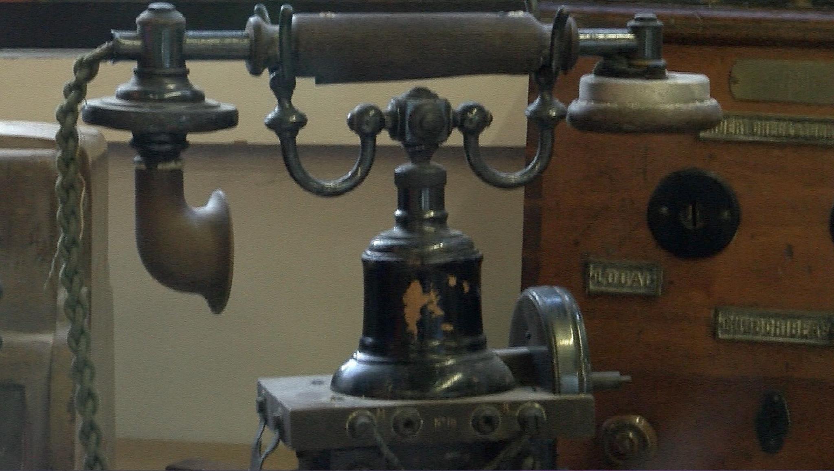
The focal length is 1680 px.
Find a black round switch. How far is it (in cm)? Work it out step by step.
Position in the image: (693, 214)
Endpoints: (649, 204), (738, 224)
Size in the image = √((738 - 649)² + (224 - 204)²) = 91 px
True size ≈ 4.3 cm
Distance = focal length × true size / size in the image = 1680 × 4.3 / 91 = 79.4 cm
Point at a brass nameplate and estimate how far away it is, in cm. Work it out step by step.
Position in the image: (623, 278)
Endpoints: (584, 276), (662, 280)
Size in the image = √((662 - 584)² + (280 - 276)²) = 78 px
True size ≈ 3.7 cm
Distance = focal length × true size / size in the image = 1680 × 3.7 / 78 = 79.7 cm
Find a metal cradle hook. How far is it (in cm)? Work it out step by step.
Position in the image: (534, 112)
Endpoints: (483, 180), (567, 15)
Size in the image = √((567 - 483)² + (180 - 15)²) = 185 px
True size ≈ 7.0 cm
Distance = focal length × true size / size in the image = 1680 × 7.0 / 185 = 63.6 cm
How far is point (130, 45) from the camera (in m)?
0.587
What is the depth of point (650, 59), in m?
0.652
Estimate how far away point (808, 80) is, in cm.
78.3
